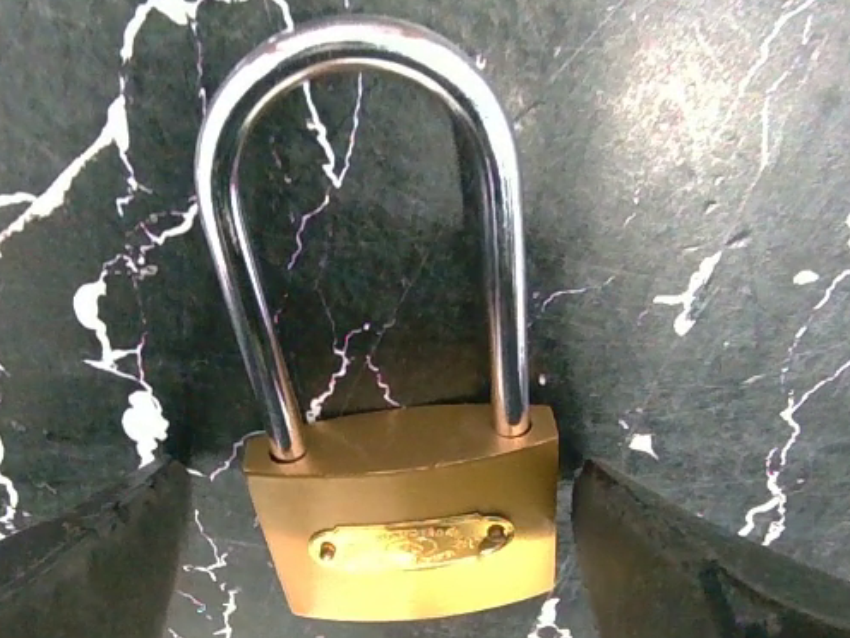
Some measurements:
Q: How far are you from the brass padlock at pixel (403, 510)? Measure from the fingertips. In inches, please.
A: Around 0.6 inches.
